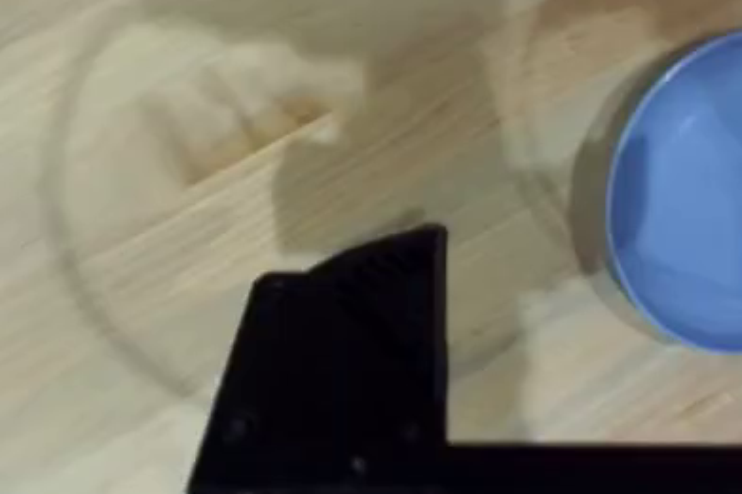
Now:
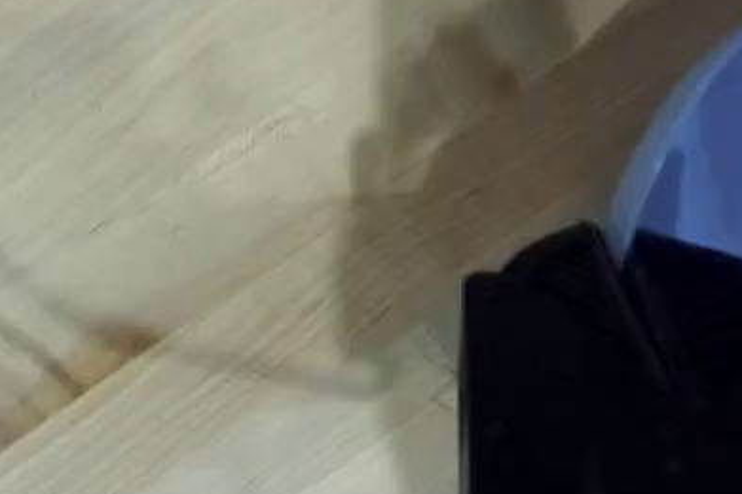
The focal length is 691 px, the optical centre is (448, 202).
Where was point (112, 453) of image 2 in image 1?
[273, 204]
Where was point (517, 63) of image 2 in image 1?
out of view
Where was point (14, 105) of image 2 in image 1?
out of view
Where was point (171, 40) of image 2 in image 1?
out of view
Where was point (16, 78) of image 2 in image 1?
out of view
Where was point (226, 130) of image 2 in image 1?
out of view
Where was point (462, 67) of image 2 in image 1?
out of view
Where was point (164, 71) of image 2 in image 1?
out of view
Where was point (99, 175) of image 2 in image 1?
out of view
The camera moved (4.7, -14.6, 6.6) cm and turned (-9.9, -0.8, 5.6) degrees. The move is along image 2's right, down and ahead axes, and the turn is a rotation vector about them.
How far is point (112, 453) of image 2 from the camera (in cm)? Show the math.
Match in image 1: (273, 204)
Lens distortion: small
Without the rotation = (273, 204) rotated by (9.9, 0.8, -5.6) degrees = (276, 101)
Shift in y = 101 − 453 = -352 px
Pixels from centre = 101 − 202 = -101 px
Depth = (focal length × move down − pixels from centre × move ahead) ÷ shift = (691 × (-14.6) − (-101) × 6.6) ÷ (-352) = (-10088.6 − (-666.6)) ÷ (-352) = -9422 ÷ (-352) = 26.8 cm
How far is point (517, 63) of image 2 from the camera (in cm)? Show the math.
Match in image 1: out of view, so can't triangulate
Depth ≈ 25.6 cm
